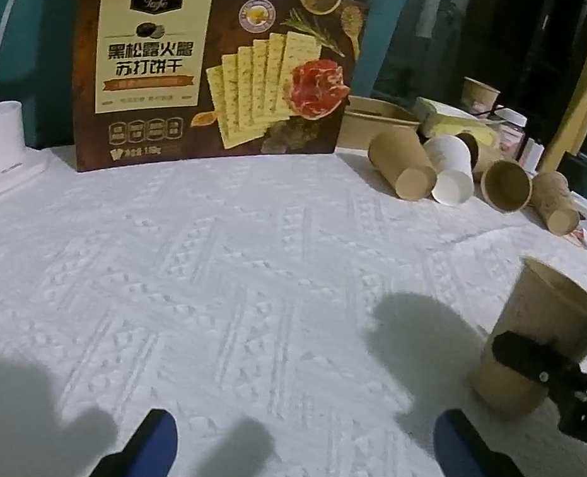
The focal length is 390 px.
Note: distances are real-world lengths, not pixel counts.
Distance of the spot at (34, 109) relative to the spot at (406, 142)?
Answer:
47.6 centimeters
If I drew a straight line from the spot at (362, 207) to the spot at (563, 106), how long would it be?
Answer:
96.6 centimeters
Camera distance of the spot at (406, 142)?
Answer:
44.7 centimeters
